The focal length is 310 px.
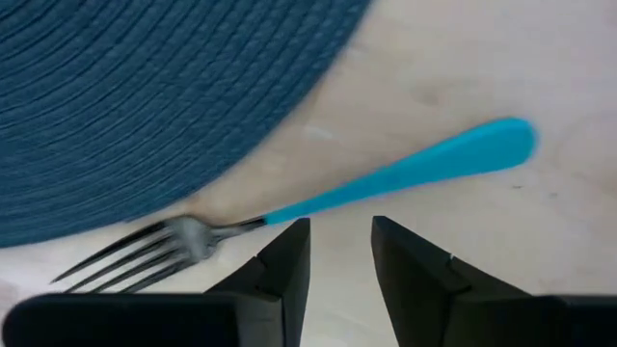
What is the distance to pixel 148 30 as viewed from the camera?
0.10 m

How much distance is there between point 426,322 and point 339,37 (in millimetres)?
84

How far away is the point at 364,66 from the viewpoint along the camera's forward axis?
4.15 inches

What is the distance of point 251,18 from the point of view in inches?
3.88

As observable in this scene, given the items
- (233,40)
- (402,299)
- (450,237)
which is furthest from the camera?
(450,237)

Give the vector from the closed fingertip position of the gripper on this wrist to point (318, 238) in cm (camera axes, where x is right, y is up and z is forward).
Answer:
(-0.7, -0.7, 1.8)

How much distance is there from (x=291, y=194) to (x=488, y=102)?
7.7cm

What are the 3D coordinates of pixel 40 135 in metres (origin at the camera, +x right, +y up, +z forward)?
(-0.098, 0.014, 0.113)

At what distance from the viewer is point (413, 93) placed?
0.353 feet

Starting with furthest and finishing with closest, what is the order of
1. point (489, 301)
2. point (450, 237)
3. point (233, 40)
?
1. point (450, 237)
2. point (233, 40)
3. point (489, 301)

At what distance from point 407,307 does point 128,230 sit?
0.11m

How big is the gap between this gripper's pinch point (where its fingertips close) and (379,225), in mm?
16

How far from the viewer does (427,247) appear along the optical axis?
7.9cm

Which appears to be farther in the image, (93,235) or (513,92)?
(93,235)

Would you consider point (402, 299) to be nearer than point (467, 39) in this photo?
Yes

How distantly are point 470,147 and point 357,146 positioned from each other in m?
0.04

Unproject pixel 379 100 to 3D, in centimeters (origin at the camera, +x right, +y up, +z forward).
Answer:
(2.4, 2.6, 10.9)

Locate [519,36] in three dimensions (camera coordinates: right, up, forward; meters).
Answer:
(0.068, 0.045, 0.100)

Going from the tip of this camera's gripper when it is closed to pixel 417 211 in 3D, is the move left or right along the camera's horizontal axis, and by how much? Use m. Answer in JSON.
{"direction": "right", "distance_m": 0.032}

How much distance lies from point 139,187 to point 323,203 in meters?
0.07

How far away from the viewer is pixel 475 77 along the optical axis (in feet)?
0.34

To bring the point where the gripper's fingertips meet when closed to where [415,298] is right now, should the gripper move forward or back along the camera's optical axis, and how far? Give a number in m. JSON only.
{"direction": "back", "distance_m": 0.038}

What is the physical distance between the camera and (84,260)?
0.443 feet

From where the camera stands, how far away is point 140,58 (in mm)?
103

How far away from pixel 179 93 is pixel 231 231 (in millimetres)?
57

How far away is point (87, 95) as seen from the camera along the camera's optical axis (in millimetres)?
108

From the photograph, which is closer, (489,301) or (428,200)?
(489,301)
